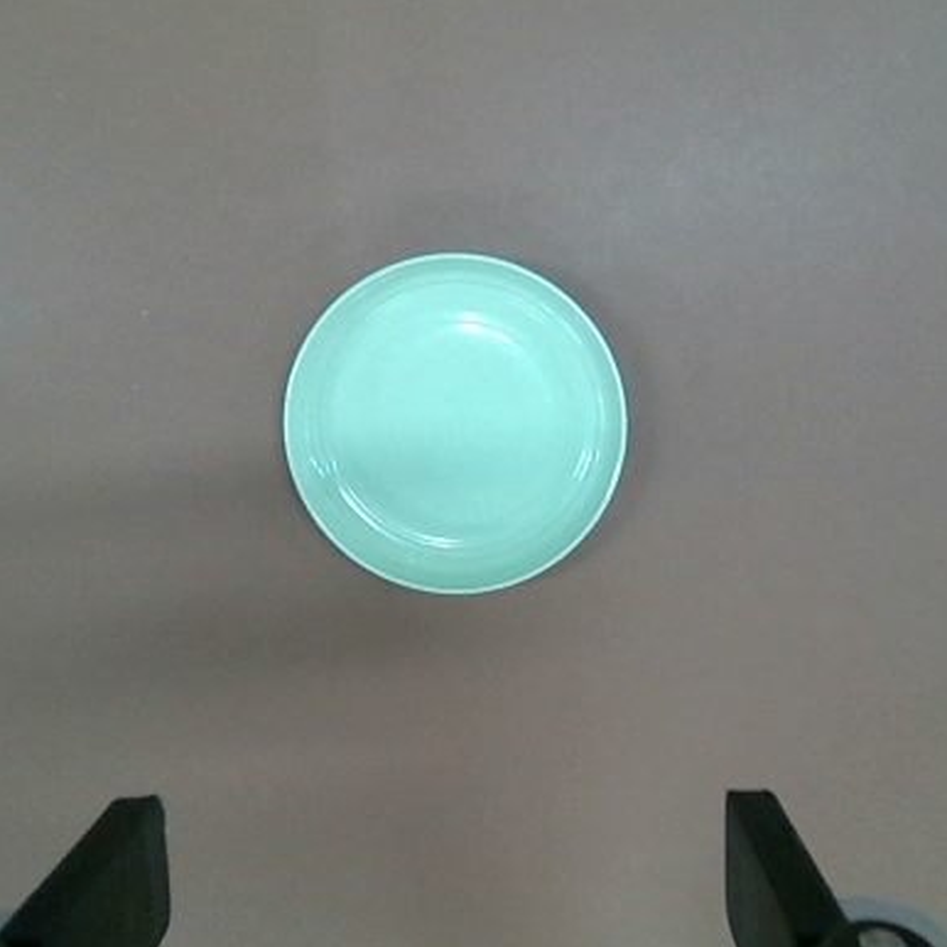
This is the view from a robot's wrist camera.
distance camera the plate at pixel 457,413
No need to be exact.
57 centimetres
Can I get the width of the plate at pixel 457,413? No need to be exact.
20 centimetres
